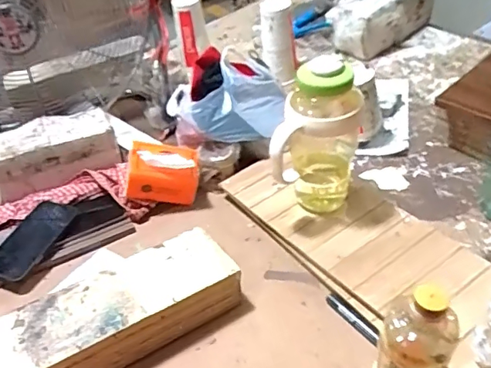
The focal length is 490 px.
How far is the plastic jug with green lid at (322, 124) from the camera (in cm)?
70.4
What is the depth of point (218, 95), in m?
0.858
